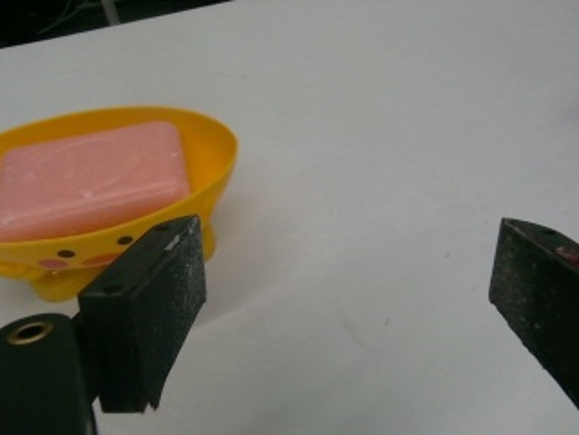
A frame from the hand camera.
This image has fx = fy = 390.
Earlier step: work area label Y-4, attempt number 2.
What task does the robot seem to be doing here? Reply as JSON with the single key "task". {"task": "handling a bar of soap and its dish"}
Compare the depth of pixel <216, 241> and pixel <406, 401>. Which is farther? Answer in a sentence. In terms of distance to the camera, between pixel <216, 241> and pixel <406, 401> the larger belongs to pixel <216, 241>.
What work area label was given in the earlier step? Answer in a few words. Work area label Y-4
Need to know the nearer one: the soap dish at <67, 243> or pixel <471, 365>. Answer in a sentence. The soap dish at <67, 243> and pixel <471, 365> differ in depth, and the closer of them is the soap dish at <67, 243>.
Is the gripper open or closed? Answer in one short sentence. The gripper is open.
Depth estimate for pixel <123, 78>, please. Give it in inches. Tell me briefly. Pixel <123, 78> sits 11.9 inches from the camera.
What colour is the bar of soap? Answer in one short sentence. The bar of soap is pink.
